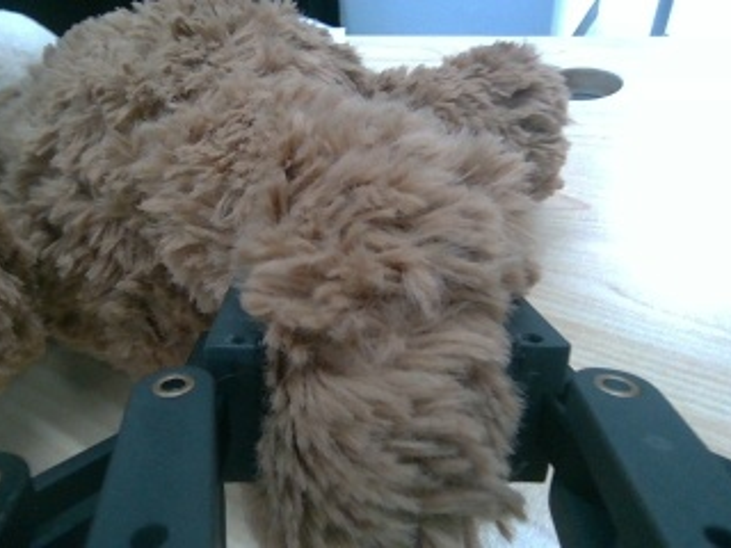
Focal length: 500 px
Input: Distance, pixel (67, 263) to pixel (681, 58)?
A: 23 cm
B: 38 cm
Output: B
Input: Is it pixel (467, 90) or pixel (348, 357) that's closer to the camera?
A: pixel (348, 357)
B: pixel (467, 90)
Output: A
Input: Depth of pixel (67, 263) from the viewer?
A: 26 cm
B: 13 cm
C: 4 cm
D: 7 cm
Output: B
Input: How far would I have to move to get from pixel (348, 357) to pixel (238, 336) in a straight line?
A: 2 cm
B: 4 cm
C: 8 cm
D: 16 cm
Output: A
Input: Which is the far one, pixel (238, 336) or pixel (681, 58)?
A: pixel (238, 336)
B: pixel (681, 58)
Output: B
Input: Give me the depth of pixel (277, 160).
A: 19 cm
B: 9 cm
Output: B
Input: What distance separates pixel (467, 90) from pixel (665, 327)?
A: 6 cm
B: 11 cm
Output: B
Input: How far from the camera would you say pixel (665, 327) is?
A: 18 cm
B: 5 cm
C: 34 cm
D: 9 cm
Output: A
